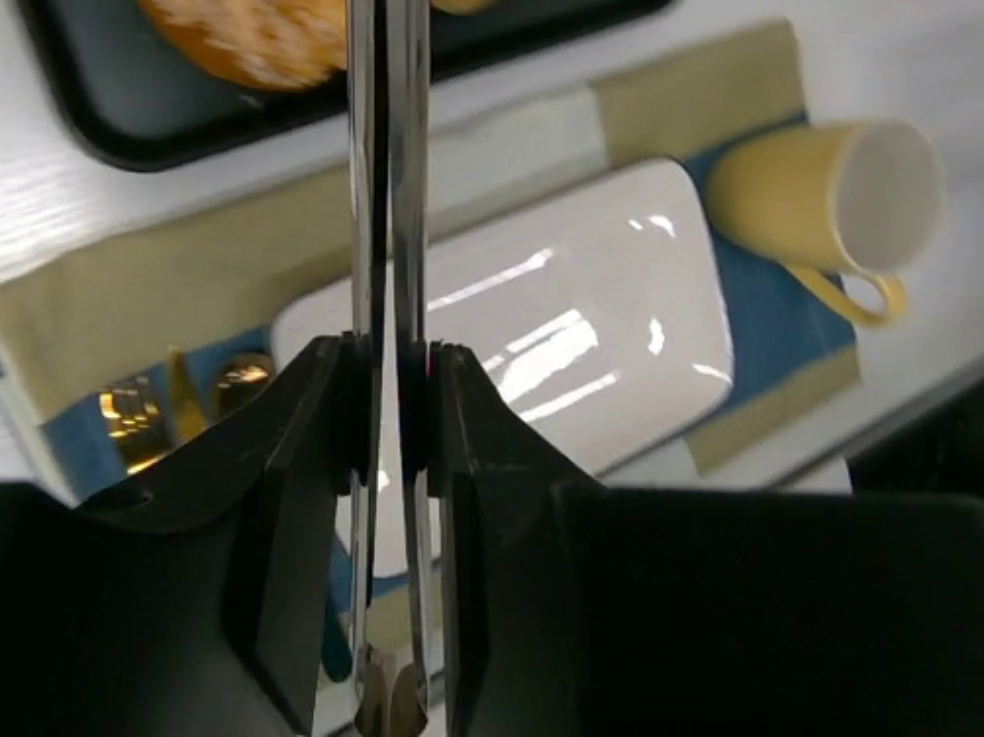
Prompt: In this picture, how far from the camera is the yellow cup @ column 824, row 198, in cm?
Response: 37.3 centimetres

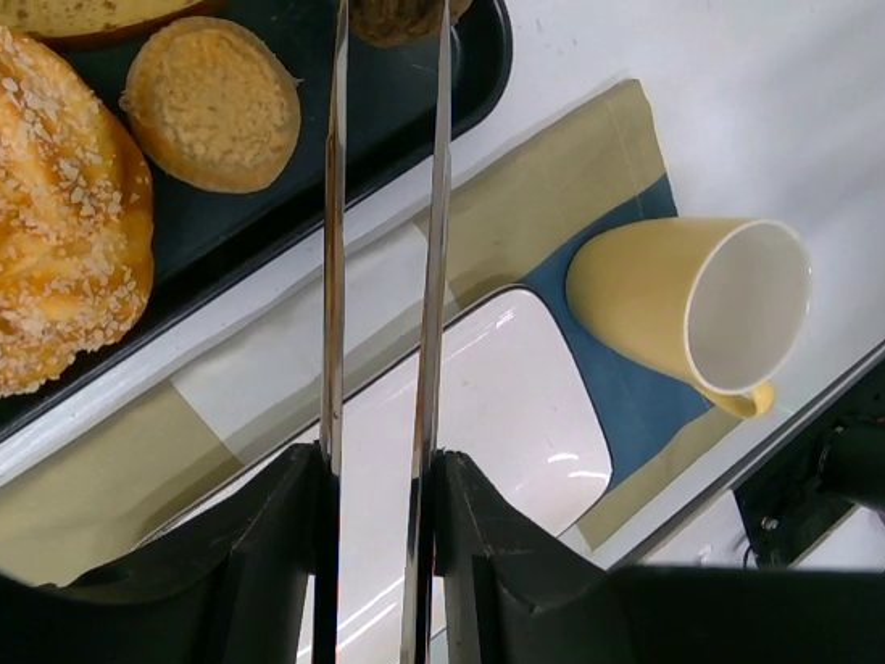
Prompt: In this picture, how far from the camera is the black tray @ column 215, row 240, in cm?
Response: 28.7 centimetres

